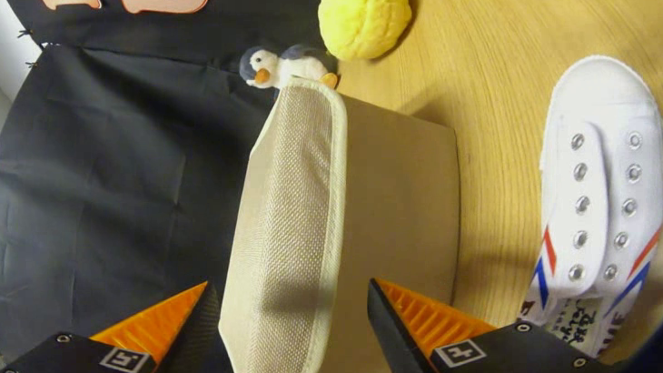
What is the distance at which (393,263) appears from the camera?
197mm

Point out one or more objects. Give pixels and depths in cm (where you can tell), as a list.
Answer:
- light wooden table (516,53): 20.3 cm
- beige fabric storage box (361,225): 18.7 cm
- white canvas shoe (598,197)
- black cloth wall (98,188): 82.3 cm
- small plush penguin (285,67): 55.9 cm
- round yellow ball (364,10): 33.8 cm

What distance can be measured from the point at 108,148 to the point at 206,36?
1.911 feet

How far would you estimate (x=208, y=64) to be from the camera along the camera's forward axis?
0.939 meters

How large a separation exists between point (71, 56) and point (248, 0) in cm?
89.5

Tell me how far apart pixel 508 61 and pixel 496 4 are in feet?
0.261

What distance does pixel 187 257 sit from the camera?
2.971 feet

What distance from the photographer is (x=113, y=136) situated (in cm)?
86.2

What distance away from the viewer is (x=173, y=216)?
908 mm

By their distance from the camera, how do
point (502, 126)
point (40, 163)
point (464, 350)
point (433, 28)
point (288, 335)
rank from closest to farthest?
point (464, 350)
point (288, 335)
point (502, 126)
point (433, 28)
point (40, 163)

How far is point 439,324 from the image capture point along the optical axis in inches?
4.05

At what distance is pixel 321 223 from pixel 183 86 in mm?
1030

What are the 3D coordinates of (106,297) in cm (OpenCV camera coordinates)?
(-77.6, 48.7, 77.4)

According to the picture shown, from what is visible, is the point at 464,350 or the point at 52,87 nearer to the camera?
the point at 464,350

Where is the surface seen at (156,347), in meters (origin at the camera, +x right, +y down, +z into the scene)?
(-0.057, 0.067, 0.076)

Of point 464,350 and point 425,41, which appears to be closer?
point 464,350

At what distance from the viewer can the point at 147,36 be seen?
77.6cm

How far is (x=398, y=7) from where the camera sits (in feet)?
1.088
